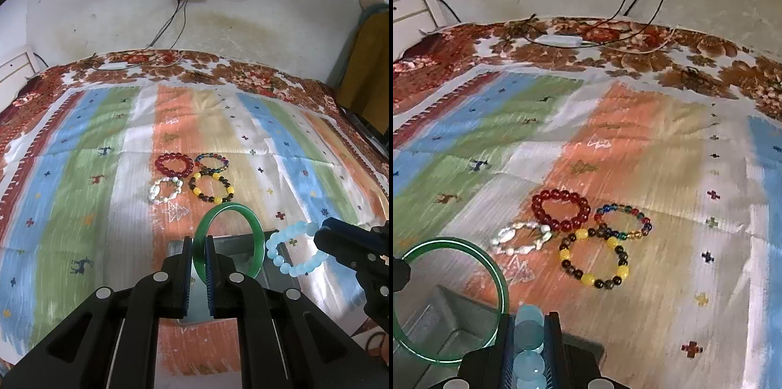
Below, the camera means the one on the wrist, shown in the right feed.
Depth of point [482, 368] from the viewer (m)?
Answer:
approximately 0.078 m
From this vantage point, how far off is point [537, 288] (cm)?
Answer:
approximately 30.7 cm
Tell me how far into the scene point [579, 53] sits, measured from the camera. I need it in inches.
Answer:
approximately 34.9 in
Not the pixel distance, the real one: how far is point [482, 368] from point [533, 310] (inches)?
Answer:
approximately 1.6 in
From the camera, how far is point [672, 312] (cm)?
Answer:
approximately 29.3 cm
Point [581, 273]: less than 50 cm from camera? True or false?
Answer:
true
